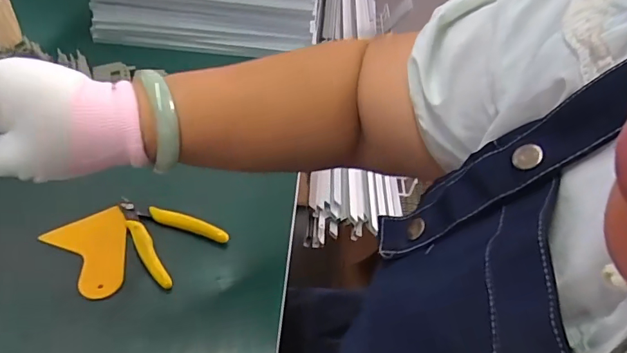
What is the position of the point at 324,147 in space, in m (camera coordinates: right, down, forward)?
(0.009, -0.024, 0.380)

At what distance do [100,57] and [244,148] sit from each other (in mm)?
501

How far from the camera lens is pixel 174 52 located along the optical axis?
2.371ft

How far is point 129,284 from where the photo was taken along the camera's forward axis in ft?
1.39

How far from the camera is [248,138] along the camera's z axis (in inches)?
14.10

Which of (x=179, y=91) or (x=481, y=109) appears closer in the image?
(x=481, y=109)

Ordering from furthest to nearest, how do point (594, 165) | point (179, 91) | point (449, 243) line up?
1. point (179, 91)
2. point (449, 243)
3. point (594, 165)

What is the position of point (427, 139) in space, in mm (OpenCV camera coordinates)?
(77, -25, 316)

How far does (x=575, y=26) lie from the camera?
0.22m

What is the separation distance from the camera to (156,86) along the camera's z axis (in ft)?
1.04

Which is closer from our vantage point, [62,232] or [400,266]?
[400,266]

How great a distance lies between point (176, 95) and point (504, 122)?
21.7 cm

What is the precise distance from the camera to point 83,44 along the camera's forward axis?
72.8 cm

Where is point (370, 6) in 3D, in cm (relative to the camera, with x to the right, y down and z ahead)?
(15.8, -47.3, 129.2)

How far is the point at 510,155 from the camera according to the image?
23.8 cm

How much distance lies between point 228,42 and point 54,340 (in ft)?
1.56

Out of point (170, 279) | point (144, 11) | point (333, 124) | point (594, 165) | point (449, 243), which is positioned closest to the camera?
point (594, 165)

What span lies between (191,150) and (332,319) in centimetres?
26.3

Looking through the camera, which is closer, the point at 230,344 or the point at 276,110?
the point at 276,110

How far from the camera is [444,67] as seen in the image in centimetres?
28.8

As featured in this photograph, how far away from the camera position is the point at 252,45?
2.319 ft

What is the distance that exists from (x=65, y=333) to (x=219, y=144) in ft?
0.69

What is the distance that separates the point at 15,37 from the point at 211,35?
27.8 cm
